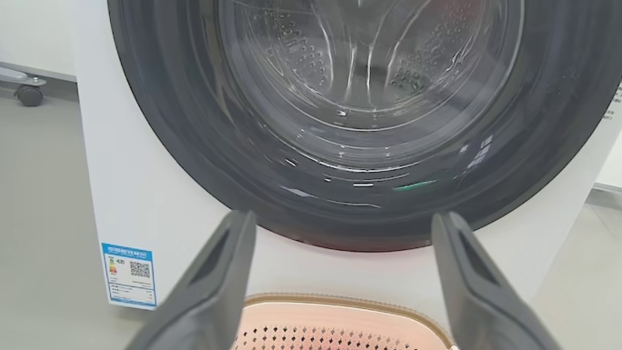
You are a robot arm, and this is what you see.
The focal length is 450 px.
(1) 450 millimetres — is the spot at pixel (37, 47) closer than that to the camera?
Solution: Nope
(2) From where this photo was taken, how far away is the spot at pixel (619, 58)?
Solution: 324 millimetres
(3) Compute the depth of the spot at pixel (125, 181) in camera coordinates.
Solution: 513 millimetres
(4) Estimate depth: the spot at pixel (446, 140).
Solution: 417 millimetres
(5) Can you estimate how far the spot at pixel (37, 47) is from the spot at pixel (70, 95)?
Solution: 123 millimetres
(6) If I'm looking through this camera, how far away is the spot at pixel (138, 275)?
Solution: 592 millimetres
